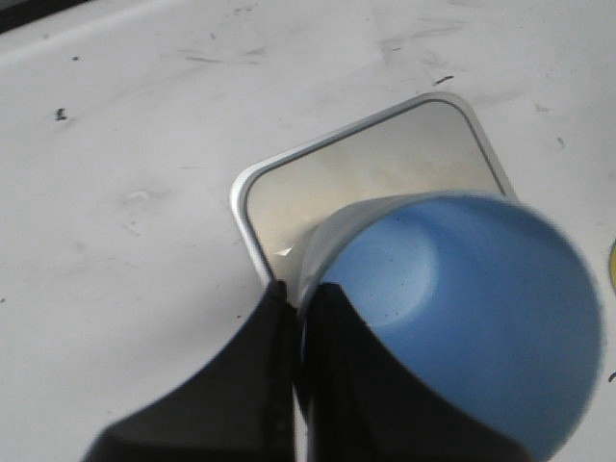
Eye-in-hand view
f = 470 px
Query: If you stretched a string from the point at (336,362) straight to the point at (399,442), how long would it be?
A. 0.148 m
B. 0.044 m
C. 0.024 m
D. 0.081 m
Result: C.
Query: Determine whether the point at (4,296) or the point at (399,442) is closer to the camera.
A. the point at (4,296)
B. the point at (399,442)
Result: B.
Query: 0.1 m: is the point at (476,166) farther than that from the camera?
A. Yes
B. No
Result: A.
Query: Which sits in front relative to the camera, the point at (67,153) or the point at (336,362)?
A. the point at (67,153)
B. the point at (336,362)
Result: B.
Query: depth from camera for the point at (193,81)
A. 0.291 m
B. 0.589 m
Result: A.
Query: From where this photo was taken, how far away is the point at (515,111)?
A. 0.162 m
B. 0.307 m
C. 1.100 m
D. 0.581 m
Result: B.
